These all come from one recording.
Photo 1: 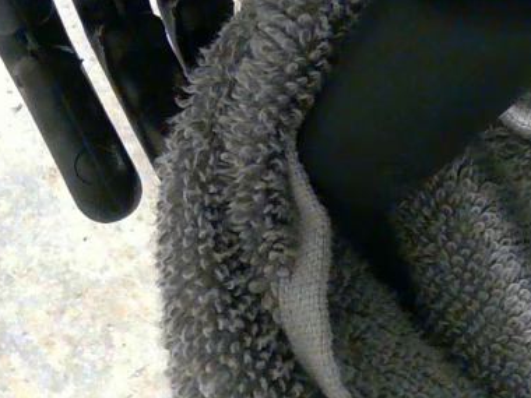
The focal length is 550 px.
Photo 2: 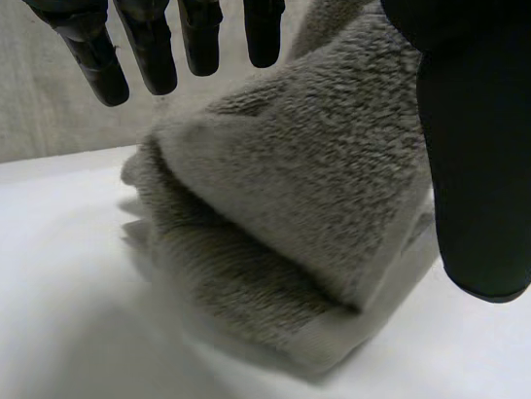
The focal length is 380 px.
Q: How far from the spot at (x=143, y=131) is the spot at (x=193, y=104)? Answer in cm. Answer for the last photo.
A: 11.3cm
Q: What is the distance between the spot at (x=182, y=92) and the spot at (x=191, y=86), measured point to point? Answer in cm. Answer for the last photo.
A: 2.0cm
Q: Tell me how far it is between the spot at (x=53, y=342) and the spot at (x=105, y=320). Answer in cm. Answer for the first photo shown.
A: 6.3cm
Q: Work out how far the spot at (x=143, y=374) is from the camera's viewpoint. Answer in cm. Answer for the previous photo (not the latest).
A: 66.7cm
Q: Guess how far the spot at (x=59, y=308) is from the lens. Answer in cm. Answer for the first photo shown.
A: 63.8cm
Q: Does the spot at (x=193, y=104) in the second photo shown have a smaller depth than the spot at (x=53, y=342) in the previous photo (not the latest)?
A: No
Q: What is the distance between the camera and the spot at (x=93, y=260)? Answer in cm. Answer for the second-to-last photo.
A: 65.4cm
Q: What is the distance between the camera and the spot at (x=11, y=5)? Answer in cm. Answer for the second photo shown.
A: 55.1cm
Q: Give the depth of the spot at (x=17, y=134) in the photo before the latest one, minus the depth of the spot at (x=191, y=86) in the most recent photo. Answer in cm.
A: -10.8cm
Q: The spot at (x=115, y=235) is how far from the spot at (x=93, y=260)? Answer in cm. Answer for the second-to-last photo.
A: 4.0cm
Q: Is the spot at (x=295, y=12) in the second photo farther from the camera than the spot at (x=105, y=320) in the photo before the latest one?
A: Yes
